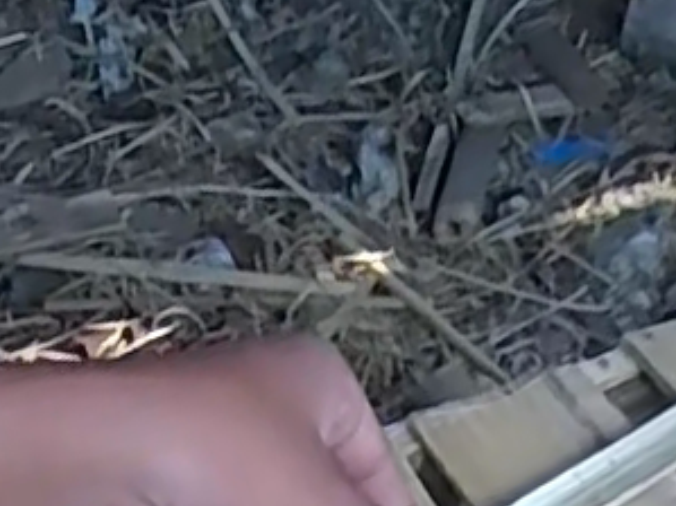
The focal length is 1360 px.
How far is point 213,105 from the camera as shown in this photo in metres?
1.28

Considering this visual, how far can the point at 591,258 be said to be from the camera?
113.9cm

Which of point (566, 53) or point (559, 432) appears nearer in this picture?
point (559, 432)

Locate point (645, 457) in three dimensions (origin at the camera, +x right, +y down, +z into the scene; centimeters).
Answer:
(12.9, 8.7, 58.5)

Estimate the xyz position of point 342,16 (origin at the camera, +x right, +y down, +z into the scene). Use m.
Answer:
(0.003, -0.243, 1.407)

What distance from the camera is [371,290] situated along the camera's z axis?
42.88 inches

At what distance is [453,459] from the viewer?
58.9 cm

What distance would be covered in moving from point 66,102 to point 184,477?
92.7 cm

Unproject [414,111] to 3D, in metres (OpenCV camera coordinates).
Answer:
(0.069, -0.128, 1.247)

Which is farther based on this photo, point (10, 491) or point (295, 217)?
point (295, 217)

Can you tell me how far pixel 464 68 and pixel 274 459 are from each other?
93.7 centimetres

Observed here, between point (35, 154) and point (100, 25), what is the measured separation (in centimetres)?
19.8

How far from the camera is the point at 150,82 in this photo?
1293 millimetres

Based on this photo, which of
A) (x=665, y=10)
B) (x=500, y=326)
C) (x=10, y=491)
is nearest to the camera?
(x=10, y=491)

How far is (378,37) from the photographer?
136.3 centimetres

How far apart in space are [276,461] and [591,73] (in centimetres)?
95.9

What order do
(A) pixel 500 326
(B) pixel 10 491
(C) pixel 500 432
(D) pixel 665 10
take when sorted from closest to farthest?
(B) pixel 10 491
(C) pixel 500 432
(A) pixel 500 326
(D) pixel 665 10

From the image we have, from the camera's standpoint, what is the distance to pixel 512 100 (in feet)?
4.14

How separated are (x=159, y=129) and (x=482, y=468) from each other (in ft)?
2.31

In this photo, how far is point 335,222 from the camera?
3.755 feet

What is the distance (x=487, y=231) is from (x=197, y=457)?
0.79m

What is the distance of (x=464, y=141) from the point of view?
48.25 inches

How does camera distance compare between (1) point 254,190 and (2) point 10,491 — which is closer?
(2) point 10,491
